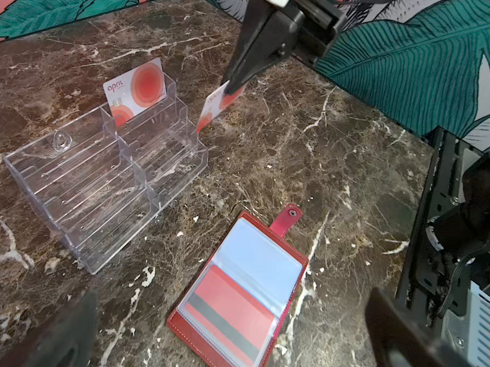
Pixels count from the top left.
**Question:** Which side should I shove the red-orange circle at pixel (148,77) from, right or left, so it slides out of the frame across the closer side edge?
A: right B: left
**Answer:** A

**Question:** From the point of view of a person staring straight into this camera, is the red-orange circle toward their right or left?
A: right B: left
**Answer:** A

